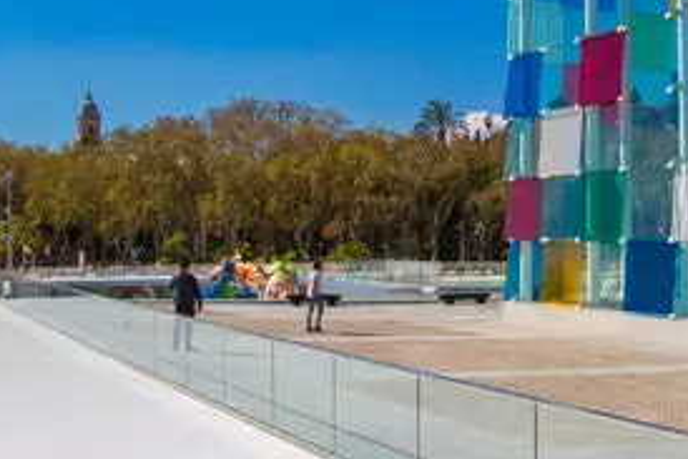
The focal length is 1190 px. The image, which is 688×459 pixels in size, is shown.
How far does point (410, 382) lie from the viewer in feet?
33.3

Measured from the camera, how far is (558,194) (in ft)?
110

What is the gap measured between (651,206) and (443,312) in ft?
35.7

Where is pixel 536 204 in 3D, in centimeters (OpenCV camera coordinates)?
(559, -73, 3449)

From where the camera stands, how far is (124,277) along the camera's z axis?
65.2 meters

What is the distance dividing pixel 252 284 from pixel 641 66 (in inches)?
808

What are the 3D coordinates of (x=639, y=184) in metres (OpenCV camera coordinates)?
(7.65, -1.17, 30.56)

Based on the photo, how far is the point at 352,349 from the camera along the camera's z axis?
77.4ft

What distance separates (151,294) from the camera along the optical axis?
114 ft

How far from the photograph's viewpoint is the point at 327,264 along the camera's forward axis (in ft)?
221

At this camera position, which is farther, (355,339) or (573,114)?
(573,114)

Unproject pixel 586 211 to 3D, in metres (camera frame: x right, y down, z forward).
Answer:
(6.53, -0.47, 31.89)

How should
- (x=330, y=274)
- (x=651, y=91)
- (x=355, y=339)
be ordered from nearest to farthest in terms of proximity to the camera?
1. (x=355, y=339)
2. (x=651, y=91)
3. (x=330, y=274)

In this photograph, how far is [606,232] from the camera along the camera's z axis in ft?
102

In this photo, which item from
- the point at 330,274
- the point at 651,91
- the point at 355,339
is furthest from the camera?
the point at 330,274

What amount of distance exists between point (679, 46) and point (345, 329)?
428 inches

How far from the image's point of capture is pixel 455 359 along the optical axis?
2231cm

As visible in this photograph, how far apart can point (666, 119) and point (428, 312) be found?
37.9 ft

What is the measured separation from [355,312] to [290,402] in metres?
24.9

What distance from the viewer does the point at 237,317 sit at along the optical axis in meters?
34.2

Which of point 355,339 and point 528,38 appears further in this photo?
point 528,38

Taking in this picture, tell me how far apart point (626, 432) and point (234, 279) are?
4046 cm
